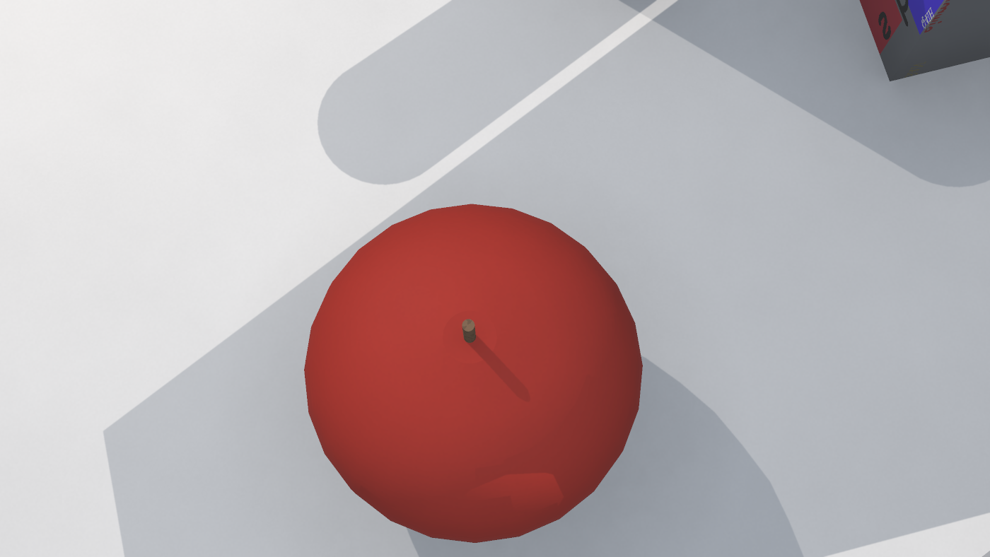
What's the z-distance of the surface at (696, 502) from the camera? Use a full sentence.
The surface at (696, 502) is at a depth of 12.6 inches.
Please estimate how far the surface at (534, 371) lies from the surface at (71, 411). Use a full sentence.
A straight line from the surface at (534, 371) to the surface at (71, 411) would be 5.4 inches long.
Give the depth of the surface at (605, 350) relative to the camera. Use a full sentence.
The scene depth at the surface at (605, 350) is 10.6 inches.
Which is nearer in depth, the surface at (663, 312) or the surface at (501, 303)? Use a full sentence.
Between the surface at (663, 312) and the surface at (501, 303), the one that comes first in depth is the surface at (501, 303).
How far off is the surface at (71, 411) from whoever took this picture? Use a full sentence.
The surface at (71, 411) is at a depth of 12.9 inches.
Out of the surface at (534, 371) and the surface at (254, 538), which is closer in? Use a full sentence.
Of the surface at (534, 371) and the surface at (254, 538), the lower depth value goes to the surface at (534, 371).
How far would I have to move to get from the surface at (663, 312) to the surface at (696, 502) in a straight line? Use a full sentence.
The direct distance between the surface at (663, 312) and the surface at (696, 502) works out to 2.0 inches.
